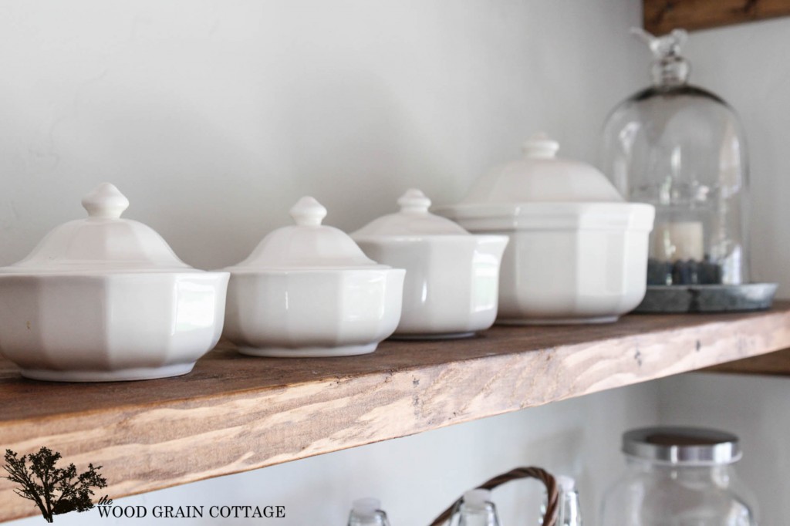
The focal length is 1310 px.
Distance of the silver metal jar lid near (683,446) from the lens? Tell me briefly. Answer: 1450 mm.
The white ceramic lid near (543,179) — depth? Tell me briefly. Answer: It's about 1160 mm away.
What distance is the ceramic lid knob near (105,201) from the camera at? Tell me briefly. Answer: The depth is 836 mm.
